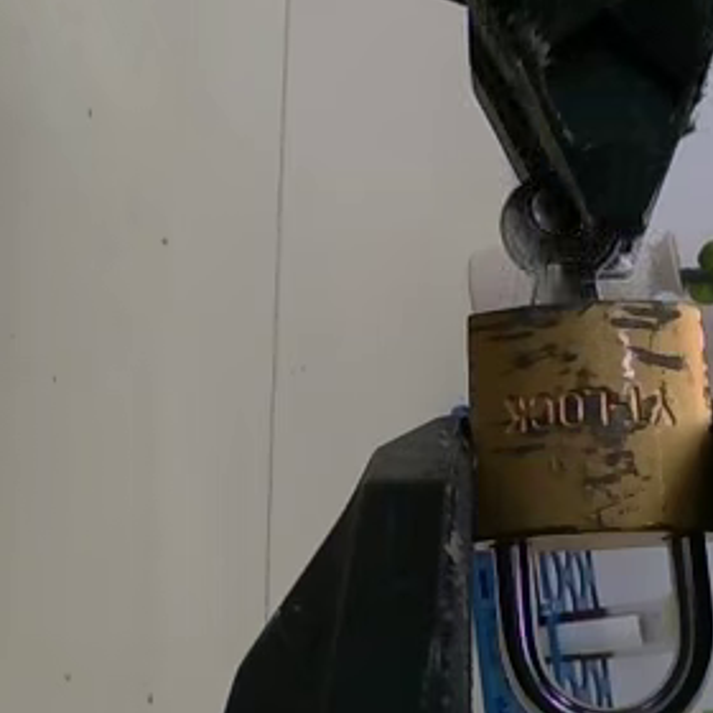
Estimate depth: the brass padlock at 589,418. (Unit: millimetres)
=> about 98mm
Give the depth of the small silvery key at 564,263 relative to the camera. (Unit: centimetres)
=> about 10.4cm
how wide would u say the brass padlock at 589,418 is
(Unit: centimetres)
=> about 2.4cm
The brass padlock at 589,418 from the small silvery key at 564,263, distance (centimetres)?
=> about 1.7cm
